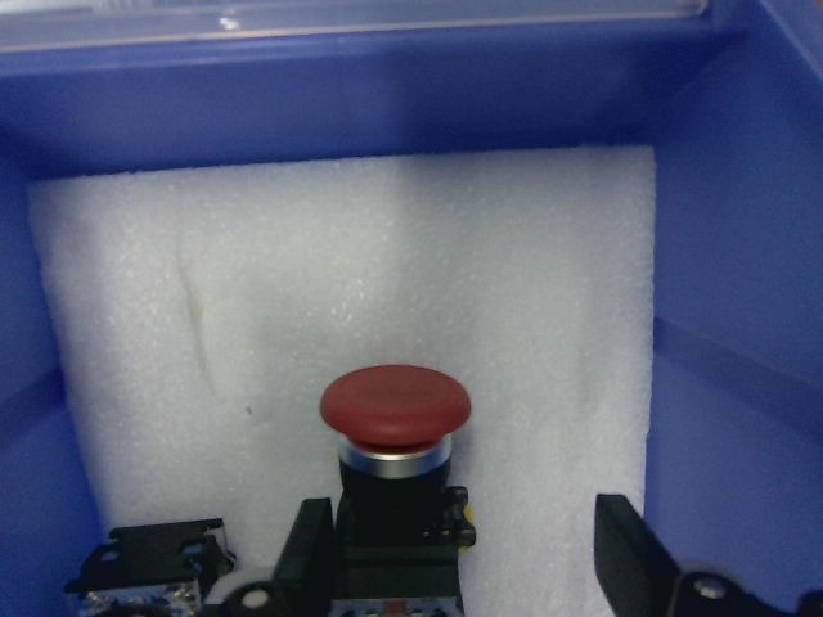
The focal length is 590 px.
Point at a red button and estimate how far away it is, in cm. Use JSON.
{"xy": [392, 405], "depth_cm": 15.0}
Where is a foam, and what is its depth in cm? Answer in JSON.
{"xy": [215, 292], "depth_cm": 16.7}
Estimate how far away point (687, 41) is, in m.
0.129
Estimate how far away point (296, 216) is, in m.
0.165
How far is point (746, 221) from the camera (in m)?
0.137
